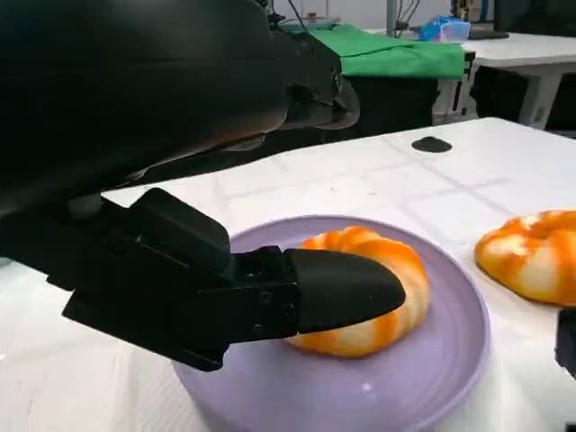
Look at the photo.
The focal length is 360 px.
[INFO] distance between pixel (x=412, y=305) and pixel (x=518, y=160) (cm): 38
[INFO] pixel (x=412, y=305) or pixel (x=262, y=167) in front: pixel (x=412, y=305)
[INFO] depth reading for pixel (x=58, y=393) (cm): 21
